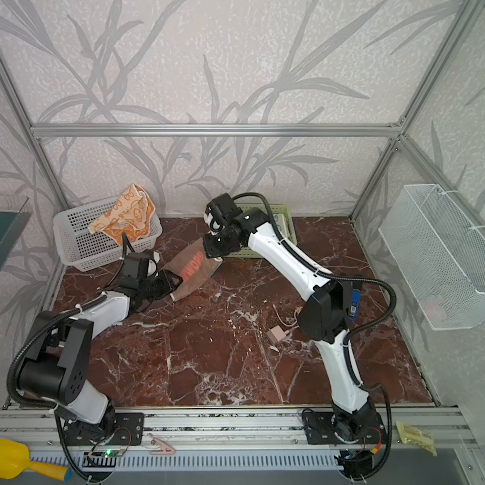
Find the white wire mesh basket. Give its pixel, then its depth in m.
(444, 277), 0.807 m
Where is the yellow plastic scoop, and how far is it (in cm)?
(8, 458), 71.9 cm
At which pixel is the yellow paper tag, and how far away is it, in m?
(409, 435), 0.735 m
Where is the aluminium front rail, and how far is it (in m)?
(163, 430), 0.771 m
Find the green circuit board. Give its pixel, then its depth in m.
(107, 453), 0.725 m
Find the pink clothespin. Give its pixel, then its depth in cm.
(168, 450), 72.0 cm
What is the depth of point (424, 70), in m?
0.850
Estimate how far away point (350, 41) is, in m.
0.806
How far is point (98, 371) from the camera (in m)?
0.862
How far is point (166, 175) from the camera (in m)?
1.140
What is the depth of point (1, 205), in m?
0.892
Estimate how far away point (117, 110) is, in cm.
94.4
